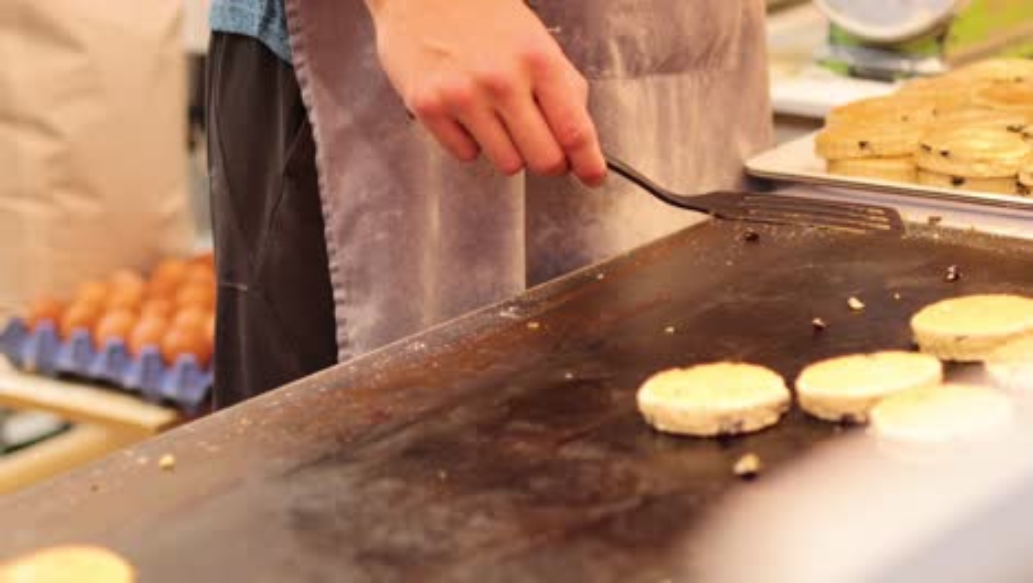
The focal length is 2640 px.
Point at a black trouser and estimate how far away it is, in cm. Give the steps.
Pixel: (265, 224)
Endpoints: (248, 38), (274, 387)
Apparent size = √((274 − 248)² + (387 − 38)²) = 350 px
Physical size ≈ 25.4 cm
Depth = focal length × physical size ÷ apparent size = 2640 × 25.4 ÷ 350 = 191.6 cm
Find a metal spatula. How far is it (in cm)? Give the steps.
Pixel: (771, 206)
Endpoints: (610, 168), (903, 228)
Apparent size = √((903 − 610)² + (228 − 168)²) = 299 px
Physical size ≈ 21.0 cm
Depth = focal length × physical size ÷ apparent size = 2640 × 21.0 ÷ 299 = 185.4 cm
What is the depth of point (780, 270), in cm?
174.7
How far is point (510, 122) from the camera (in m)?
1.65
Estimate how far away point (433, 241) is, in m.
1.85
